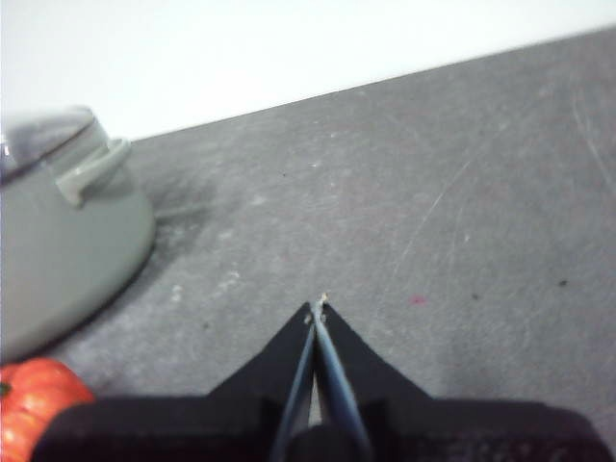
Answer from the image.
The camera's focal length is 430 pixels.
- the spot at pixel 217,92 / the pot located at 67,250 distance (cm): 50.2
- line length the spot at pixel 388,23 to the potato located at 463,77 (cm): not in frame
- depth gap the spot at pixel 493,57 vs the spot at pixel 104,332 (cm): 30.3
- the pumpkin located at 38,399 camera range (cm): 24.3
